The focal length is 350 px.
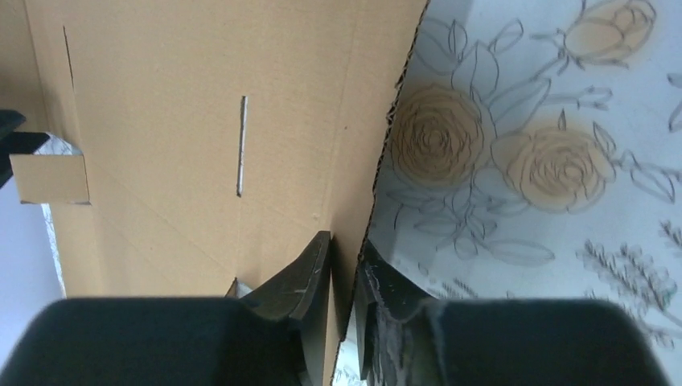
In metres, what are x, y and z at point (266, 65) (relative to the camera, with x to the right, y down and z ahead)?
(-0.038, -0.064, 0.169)

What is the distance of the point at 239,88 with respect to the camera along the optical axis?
0.185m

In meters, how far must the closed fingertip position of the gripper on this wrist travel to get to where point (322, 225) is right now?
0.022

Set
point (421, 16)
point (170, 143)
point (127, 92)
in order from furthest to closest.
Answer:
point (127, 92)
point (170, 143)
point (421, 16)

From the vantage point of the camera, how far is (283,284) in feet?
0.285

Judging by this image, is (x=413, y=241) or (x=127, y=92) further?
(x=127, y=92)

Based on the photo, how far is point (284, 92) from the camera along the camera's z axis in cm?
16.6

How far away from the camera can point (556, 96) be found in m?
0.103

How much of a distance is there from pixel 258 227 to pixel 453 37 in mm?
140

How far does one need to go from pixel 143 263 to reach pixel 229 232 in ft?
0.515

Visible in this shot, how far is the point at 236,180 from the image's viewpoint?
0.667 ft

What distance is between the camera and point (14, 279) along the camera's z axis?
1.926 ft

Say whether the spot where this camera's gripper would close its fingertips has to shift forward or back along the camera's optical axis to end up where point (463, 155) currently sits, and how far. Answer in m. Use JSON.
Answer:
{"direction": "back", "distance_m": 0.025}

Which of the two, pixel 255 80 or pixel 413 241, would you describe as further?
pixel 255 80

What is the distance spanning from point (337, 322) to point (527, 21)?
0.124 meters

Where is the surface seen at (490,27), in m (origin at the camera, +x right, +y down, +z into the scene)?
(0.046, -0.054, 0.109)

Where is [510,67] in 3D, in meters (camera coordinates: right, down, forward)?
(0.052, -0.041, 0.109)

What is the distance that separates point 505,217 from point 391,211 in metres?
0.045

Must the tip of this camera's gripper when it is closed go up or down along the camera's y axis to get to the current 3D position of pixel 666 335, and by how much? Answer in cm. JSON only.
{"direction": "down", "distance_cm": 2.2}

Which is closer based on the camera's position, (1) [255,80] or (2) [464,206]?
(2) [464,206]

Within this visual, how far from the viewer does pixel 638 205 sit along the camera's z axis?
0.098m

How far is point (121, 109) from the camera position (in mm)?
277

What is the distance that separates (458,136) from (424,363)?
100 mm

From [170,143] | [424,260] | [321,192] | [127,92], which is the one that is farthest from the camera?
[127,92]

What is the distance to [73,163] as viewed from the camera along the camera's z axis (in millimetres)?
357

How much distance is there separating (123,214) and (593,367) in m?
0.373

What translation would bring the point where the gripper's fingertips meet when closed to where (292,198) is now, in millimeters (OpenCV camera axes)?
(-26, -18, 28)
